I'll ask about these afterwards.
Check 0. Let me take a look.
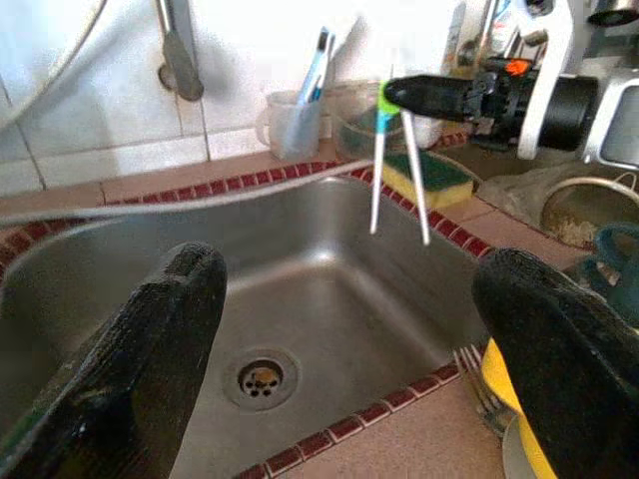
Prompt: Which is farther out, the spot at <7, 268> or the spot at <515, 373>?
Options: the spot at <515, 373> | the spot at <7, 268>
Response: the spot at <7, 268>

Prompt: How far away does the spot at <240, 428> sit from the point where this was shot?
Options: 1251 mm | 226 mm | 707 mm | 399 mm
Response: 399 mm

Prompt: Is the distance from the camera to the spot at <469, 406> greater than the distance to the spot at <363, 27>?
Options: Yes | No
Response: No

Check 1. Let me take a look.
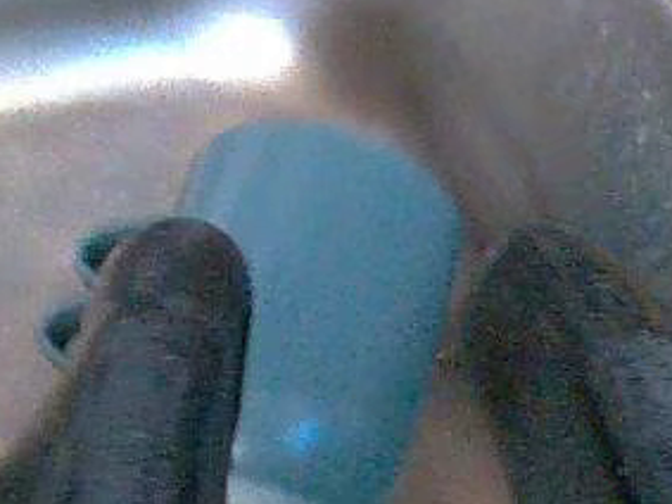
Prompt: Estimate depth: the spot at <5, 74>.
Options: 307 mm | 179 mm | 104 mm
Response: 307 mm

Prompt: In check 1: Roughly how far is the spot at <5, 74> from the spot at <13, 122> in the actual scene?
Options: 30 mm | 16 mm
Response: 16 mm

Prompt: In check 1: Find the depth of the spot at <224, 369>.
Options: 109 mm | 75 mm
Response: 75 mm

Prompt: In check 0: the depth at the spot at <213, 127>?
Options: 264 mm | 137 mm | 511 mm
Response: 511 mm

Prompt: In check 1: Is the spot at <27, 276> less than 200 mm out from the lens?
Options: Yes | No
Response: No

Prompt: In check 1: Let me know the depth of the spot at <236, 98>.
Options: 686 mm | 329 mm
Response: 329 mm

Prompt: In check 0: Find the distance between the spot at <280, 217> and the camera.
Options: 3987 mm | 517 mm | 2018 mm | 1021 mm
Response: 517 mm

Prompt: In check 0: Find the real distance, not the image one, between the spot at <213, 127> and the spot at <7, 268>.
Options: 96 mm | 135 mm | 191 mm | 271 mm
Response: 271 mm

